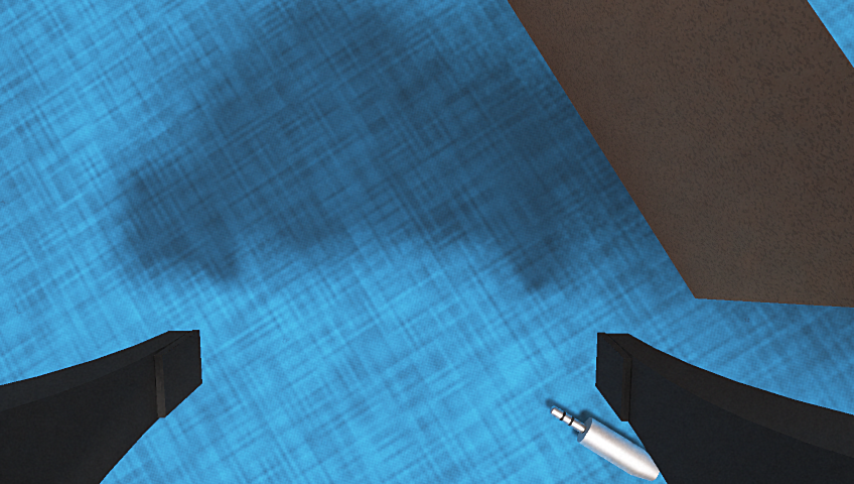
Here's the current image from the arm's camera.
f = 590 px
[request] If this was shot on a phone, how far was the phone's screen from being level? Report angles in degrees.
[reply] 6 degrees
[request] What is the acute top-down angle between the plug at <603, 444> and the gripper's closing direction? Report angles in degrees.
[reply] 31 degrees
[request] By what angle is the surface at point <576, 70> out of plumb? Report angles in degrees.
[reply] 0 degrees
